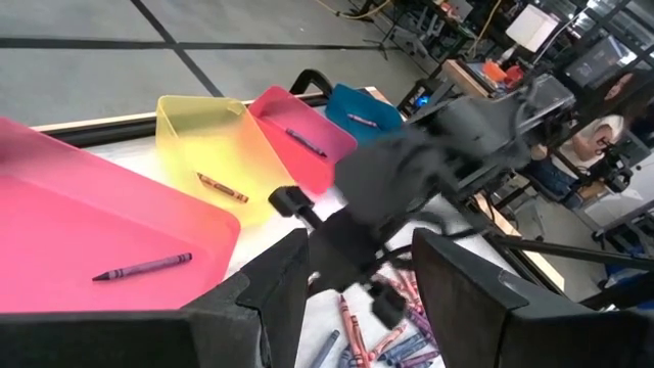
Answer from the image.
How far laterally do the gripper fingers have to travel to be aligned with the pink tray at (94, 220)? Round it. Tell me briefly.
About 27 cm to the left, I think.
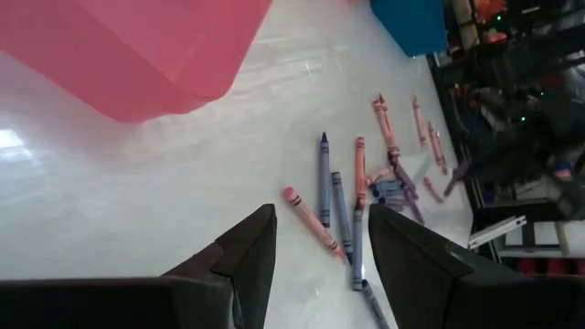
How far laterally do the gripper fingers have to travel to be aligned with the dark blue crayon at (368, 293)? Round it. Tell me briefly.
About 7 cm to the right, I think.
